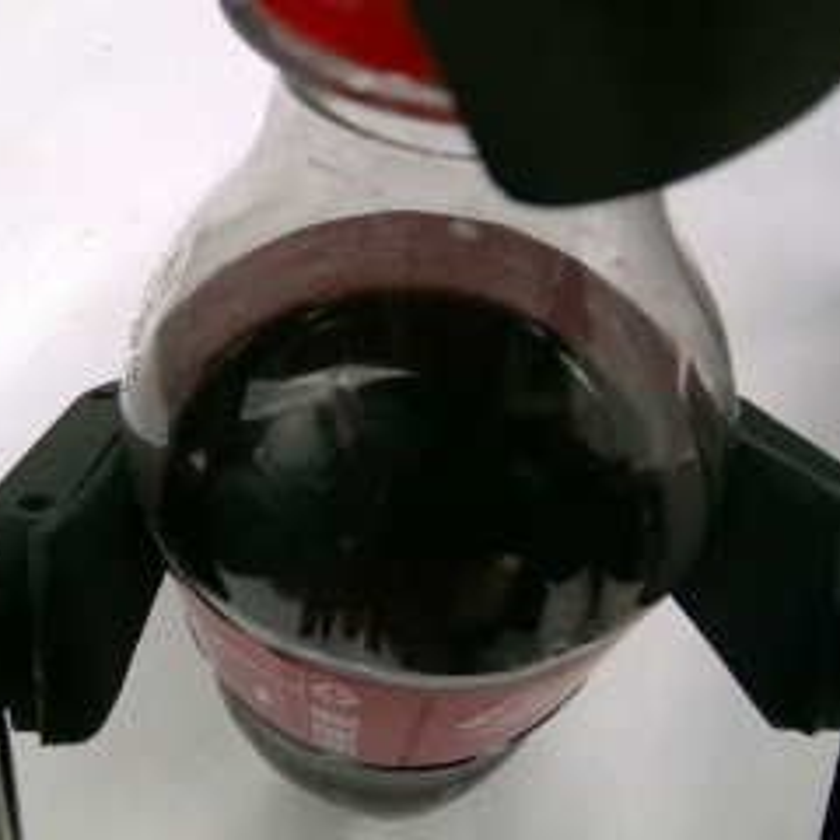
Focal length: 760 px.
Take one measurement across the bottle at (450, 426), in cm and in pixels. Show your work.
True span: about 6.5 cm
Opposite edges: (134, 336), (717, 502)
Span in pixels = sqrt((717 - 134)^2 + (502 - 336)^2) = 606 px
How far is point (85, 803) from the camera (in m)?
0.172
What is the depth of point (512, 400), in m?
0.067
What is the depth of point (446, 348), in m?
0.067
